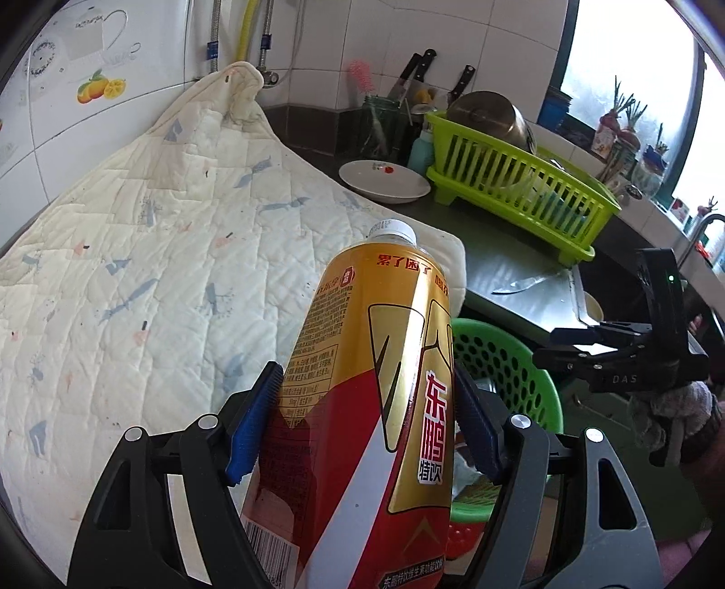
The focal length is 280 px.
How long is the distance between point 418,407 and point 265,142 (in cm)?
55.3

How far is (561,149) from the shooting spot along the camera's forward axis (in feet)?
1.83

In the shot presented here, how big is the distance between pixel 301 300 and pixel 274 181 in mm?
273

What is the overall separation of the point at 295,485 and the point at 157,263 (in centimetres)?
37.7

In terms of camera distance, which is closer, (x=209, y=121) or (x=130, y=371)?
(x=130, y=371)

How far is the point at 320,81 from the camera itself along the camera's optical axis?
55.7cm

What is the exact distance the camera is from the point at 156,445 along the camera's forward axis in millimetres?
61

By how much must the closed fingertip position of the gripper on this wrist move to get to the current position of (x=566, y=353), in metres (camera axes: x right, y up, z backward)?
(0.166, -0.015, -0.052)

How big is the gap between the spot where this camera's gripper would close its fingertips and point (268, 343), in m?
0.16

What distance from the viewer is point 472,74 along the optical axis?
1.783 feet

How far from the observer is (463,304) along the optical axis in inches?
15.65

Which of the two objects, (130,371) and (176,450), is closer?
(176,450)

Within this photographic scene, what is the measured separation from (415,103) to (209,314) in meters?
0.75

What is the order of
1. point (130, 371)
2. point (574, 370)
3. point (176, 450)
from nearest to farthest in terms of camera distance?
point (176, 450) → point (574, 370) → point (130, 371)

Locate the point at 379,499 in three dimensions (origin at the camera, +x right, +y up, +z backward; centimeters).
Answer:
(0.4, -5.3, -5.7)

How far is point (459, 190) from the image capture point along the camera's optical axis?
490 millimetres

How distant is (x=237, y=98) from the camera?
1.184 feet

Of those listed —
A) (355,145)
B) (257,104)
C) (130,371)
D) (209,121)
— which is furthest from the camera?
(355,145)

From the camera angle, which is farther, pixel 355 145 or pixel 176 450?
pixel 355 145

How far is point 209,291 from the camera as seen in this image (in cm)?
29.4

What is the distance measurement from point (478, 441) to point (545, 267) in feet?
1.65

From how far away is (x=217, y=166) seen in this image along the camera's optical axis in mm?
419

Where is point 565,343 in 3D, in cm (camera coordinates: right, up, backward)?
(21.3, -5.4, -23.8)

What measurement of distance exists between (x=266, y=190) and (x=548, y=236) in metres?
0.53

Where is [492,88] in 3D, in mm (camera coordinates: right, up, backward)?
(351, 560, -555)

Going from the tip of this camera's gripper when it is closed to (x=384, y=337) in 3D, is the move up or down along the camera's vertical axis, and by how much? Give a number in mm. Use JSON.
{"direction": "up", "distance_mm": 20}

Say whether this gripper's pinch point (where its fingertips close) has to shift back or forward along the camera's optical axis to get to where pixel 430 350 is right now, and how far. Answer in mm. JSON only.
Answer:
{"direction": "back", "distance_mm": 34}
